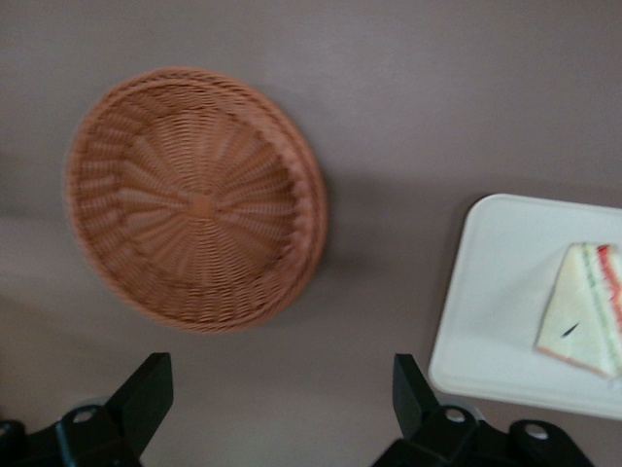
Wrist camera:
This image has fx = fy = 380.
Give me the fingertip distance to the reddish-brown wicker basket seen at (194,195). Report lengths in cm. 33 centimetres
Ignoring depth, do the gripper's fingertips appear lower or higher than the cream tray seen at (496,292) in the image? lower
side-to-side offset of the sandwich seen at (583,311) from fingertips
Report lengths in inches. right by 12 inches
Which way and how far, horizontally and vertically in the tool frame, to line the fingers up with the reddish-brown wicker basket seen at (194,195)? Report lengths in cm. left by 13 centimetres / up by 6 centimetres
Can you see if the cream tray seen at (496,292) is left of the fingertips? nope
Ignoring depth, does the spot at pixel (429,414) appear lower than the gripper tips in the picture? yep
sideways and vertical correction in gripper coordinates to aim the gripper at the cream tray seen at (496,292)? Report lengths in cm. right by 23 centimetres / down by 6 centimetres
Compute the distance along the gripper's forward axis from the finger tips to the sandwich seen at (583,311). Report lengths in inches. 9 inches
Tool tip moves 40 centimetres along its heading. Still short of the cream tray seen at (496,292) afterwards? nope
